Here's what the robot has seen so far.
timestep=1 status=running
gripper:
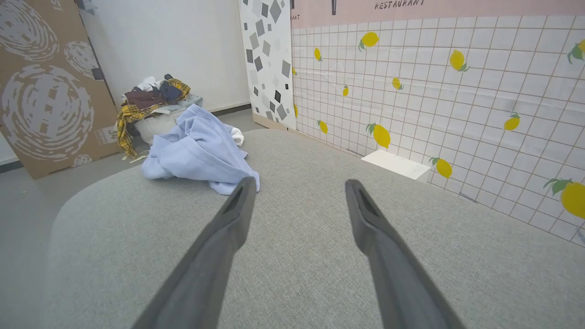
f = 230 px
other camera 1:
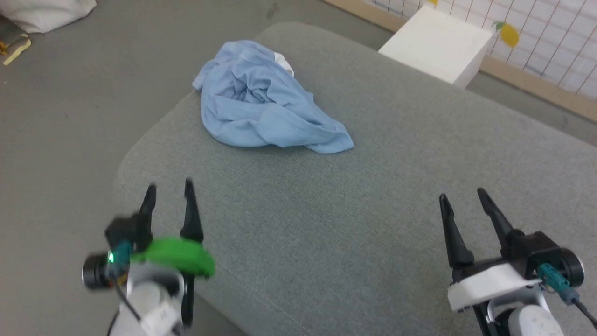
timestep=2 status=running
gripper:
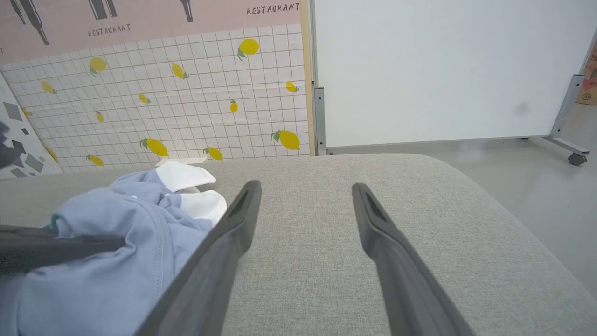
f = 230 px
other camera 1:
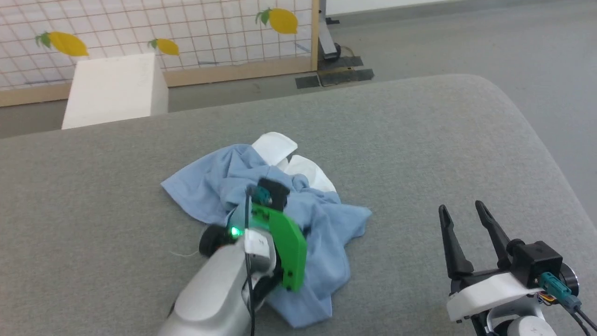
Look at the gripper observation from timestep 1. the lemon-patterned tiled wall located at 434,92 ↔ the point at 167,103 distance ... 50.2 inches
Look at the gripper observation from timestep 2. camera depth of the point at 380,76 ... 35.9 inches
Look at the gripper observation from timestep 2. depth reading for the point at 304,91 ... 30.9 inches
